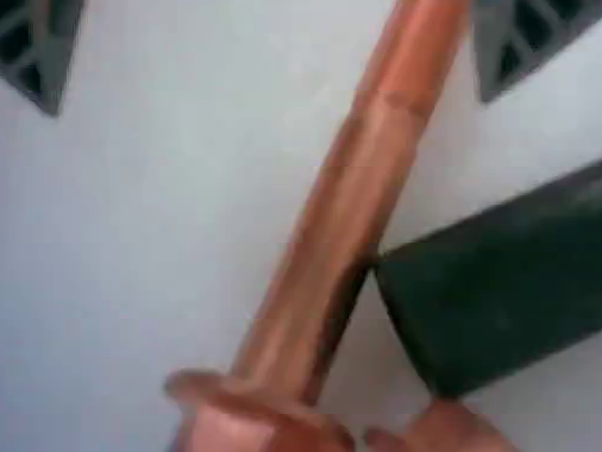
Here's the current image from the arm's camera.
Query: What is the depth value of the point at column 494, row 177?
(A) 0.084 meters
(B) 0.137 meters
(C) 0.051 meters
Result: B
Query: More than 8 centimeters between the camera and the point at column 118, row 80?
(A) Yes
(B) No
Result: A
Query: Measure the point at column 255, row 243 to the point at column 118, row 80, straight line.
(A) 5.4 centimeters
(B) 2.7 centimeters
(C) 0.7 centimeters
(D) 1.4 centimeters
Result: A
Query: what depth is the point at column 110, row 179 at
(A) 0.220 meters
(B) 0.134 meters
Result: B
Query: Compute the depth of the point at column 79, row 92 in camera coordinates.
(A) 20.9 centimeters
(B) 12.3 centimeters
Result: B
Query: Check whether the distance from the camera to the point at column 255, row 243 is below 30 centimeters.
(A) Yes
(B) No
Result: A
